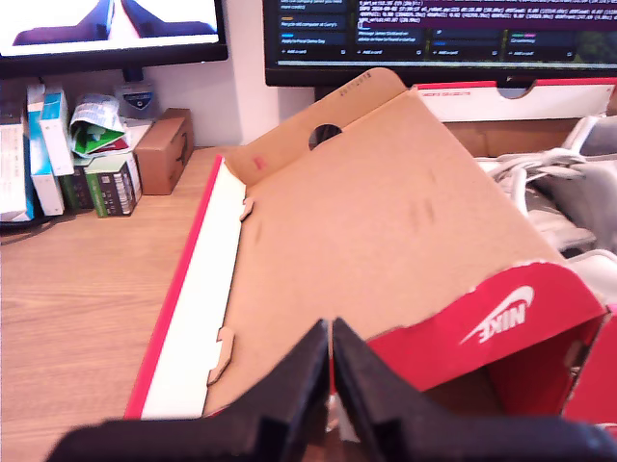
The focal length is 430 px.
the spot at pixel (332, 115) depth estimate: 45.6 cm
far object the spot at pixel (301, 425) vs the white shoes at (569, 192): The white shoes at (569, 192)
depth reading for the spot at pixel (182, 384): 23.9 cm
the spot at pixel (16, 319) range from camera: 31.6 cm
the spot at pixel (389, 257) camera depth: 25.2 cm
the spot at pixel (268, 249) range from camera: 34.1 cm
